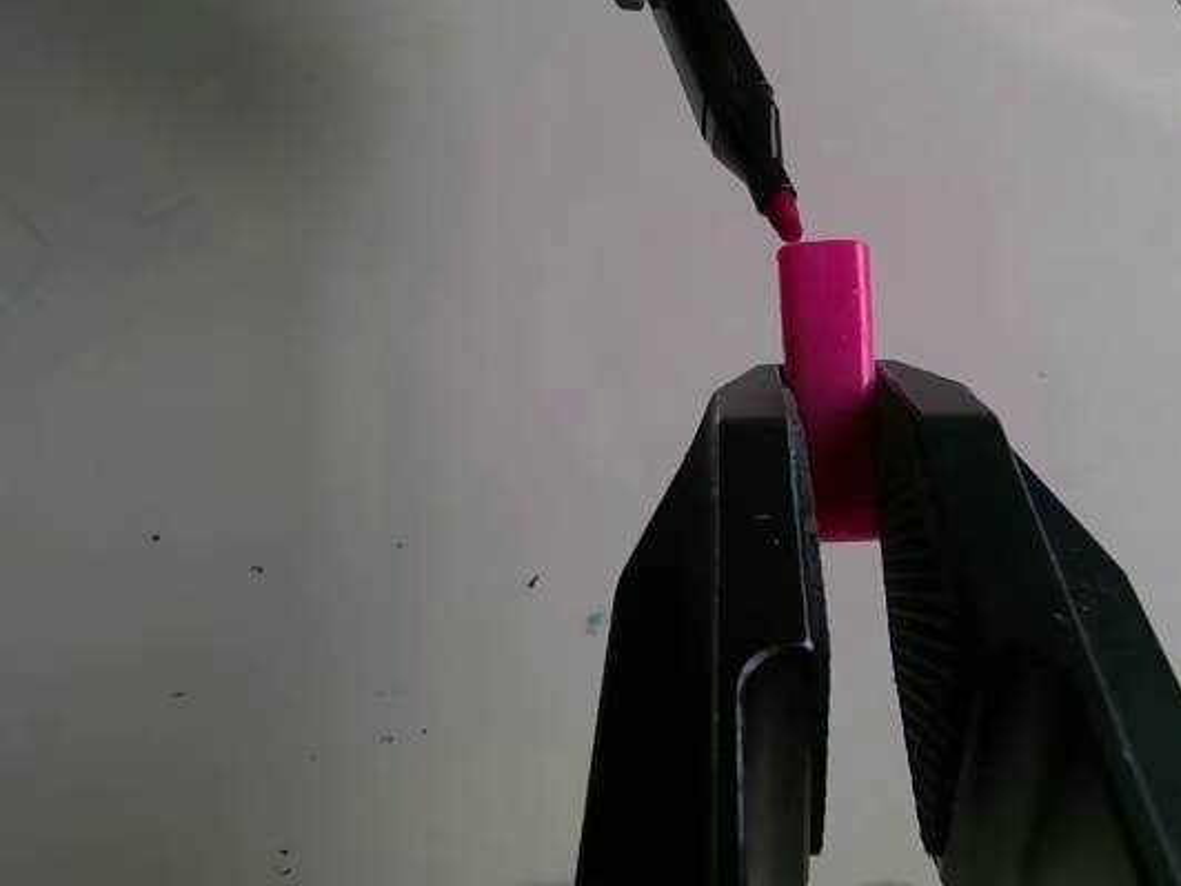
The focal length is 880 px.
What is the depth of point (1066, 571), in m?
0.065
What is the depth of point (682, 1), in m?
0.135
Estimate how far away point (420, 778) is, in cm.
13.4
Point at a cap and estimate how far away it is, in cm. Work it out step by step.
Position in the image: (826, 354)
Edge pixels: (822, 240), (842, 539)
Span in pixels = sqrt((842 - 822)^2 + (539 - 240)^2) = 300 px
Real span ≈ 3.3 cm
Depth = focal length * real span / span in pixels = 880 * 3.3 / 300 = 9.7 cm
